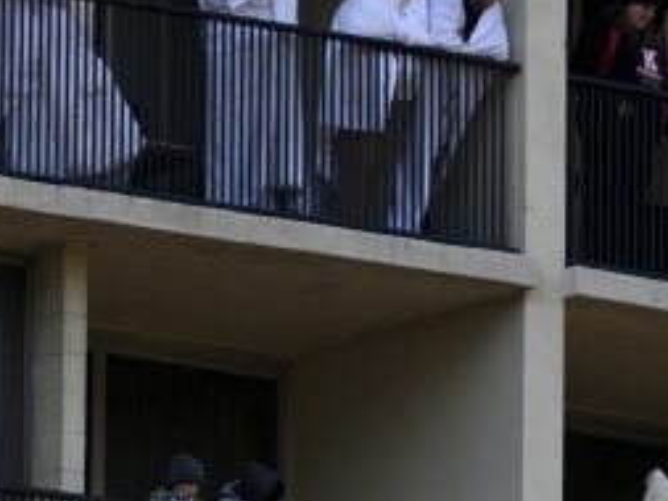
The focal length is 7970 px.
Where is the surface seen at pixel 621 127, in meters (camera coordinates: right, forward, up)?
(2.03, 56.12, 0.87)

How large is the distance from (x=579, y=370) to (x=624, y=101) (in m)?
2.17

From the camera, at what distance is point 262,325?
184ft

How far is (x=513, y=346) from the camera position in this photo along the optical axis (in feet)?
181

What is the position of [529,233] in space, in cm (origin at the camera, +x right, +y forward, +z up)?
(135, 5511, 12)

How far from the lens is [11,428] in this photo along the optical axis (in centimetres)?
5404

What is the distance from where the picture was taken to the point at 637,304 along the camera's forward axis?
55402mm

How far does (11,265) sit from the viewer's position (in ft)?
178

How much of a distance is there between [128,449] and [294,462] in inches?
57.6

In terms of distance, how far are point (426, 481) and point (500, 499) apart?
868 millimetres

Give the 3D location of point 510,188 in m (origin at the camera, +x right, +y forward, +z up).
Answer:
(1.23, 55.33, 0.43)

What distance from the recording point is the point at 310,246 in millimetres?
54115

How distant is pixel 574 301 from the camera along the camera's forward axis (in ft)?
181

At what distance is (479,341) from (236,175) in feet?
7.46

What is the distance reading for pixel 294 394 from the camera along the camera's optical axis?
57.1m

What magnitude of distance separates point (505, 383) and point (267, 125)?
8.09ft

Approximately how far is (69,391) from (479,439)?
10.6 feet

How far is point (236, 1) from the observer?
181 ft
